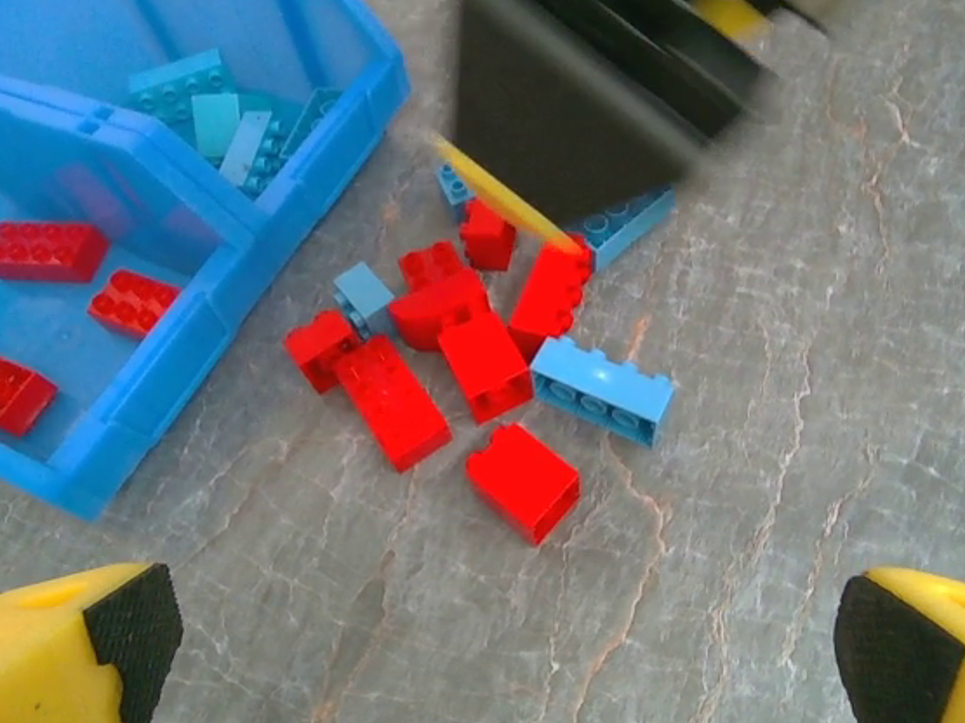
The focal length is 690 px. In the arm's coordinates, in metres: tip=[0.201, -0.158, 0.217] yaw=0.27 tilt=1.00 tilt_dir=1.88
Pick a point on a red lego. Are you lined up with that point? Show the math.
Red lego: pixel (520, 477)
Where the gripper would land, going straight down: (556, 702)
Gap right in the picture ≈ -0.011 m
Gap up in the picture ≈ 0.085 m
Picture right, in the arm's axes = (cos(yaw), sin(yaw)) = (cos(0.27), sin(0.27)) = (0.964, 0.267)
Picture up, in the arm's axes = (-sin(yaw), cos(yaw)) = (-0.267, 0.964)
Move = gap right × picture right + gap up × picture up = -0.011 × (0.964, 0.267) + 0.085 × (-0.267, 0.964) = (-0.033, 0.079) m
Target = tip + move = (0.201, -0.158) + (-0.033, 0.079) = (0.168, -0.079) m
Distance to move = √((-0.033)² + 0.079²) = 0.086 m
Lined up (within 0.02 m)? 0.086 ≥ 0.02, so no
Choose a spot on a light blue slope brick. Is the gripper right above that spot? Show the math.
Light blue slope brick: pixel (598, 390)
Where the gripper would land, going straight down: (556, 702)
Gap right in the picture ≈ 0.026 m
Gap up in the picture ≈ 0.124 m
Picture right, in the arm's axes = (cos(yaw), sin(yaw)) = (cos(0.27), sin(0.27)) = (0.964, 0.267)
Picture up, in the arm's axes = (-sin(yaw), cos(yaw)) = (-0.267, 0.964)
Move = gap right × picture right + gap up × picture up = 0.026 × (0.964, 0.267) + 0.124 × (-0.267, 0.964) = (-0.008, 0.126) m
Target = tip + move = (0.201, -0.158) + (-0.008, 0.126) = (0.193, -0.032) m
Distance to move = √((-0.008)² + 0.126²) = 0.126 m
Lined up (within 0.02 m)? 0.126 ≥ 0.02, so no
